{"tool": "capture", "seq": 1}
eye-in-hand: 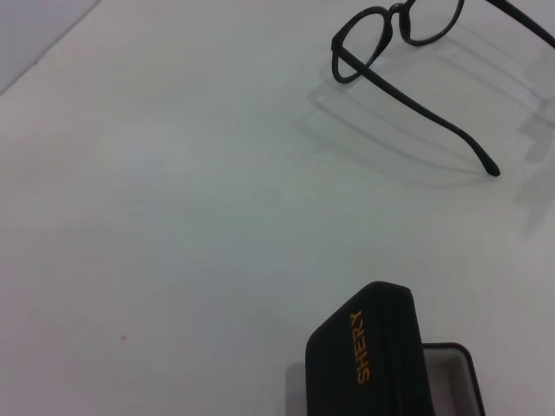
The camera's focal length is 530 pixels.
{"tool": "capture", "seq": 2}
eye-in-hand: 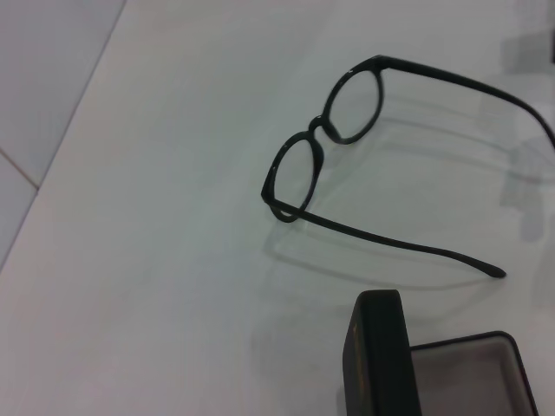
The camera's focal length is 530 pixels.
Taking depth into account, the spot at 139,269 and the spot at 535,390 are 26.6 cm apart.
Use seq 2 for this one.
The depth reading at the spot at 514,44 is 41.5 cm.
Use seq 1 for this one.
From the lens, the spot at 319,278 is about 30.5 cm away.
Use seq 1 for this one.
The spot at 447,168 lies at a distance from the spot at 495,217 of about 4.7 cm.
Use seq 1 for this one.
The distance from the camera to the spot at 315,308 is 29.3 cm.
